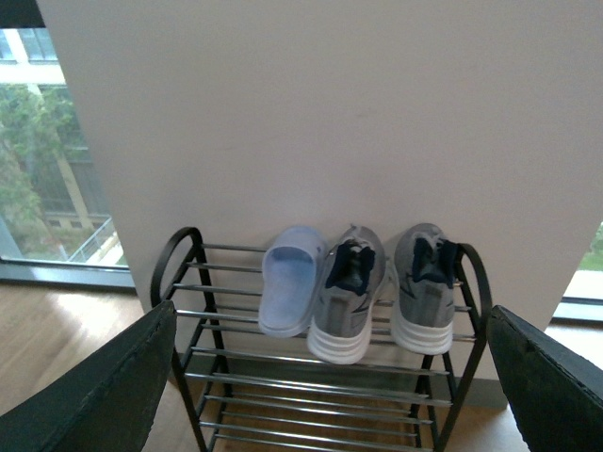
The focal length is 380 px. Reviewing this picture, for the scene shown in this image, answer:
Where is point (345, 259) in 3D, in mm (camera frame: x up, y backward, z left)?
(-38, -490, -57)

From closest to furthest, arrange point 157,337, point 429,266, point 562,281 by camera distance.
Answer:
point 157,337
point 429,266
point 562,281

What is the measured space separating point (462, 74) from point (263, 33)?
255mm

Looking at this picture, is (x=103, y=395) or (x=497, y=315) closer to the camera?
(x=103, y=395)

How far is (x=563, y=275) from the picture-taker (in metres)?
0.61

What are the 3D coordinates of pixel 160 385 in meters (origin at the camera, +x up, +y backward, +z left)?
(-0.037, -0.090, 0.034)

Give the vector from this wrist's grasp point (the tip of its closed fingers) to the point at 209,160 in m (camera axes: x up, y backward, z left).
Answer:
(0.129, -0.468, 0.147)

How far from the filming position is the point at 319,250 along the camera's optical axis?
1.830 ft

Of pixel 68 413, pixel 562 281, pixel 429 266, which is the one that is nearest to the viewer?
pixel 68 413

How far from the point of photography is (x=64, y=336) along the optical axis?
1001mm

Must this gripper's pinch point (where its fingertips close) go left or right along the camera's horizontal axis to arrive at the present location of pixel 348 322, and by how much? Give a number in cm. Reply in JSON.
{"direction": "right", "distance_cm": 4.8}

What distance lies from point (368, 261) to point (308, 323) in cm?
11.4

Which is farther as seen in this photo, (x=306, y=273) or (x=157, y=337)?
(x=306, y=273)

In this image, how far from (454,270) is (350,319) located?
0.500ft

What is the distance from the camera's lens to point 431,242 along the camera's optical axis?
1.657ft

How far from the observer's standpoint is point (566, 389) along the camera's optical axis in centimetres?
7.3

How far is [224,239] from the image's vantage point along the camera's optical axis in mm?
630

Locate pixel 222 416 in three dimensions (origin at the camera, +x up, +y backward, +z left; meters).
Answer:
(-0.411, -0.824, 0.174)

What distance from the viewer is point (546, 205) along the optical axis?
1.785 feet

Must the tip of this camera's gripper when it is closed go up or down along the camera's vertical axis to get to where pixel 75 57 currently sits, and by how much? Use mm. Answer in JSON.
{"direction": "up", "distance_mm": 256}

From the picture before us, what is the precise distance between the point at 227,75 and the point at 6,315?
1025mm

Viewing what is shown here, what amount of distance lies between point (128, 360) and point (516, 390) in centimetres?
8.7

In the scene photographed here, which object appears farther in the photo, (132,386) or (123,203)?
(123,203)

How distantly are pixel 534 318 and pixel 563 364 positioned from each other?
702mm

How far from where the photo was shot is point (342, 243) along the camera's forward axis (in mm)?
522

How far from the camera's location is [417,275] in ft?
1.55

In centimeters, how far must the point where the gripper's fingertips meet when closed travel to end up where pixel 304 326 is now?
40.6
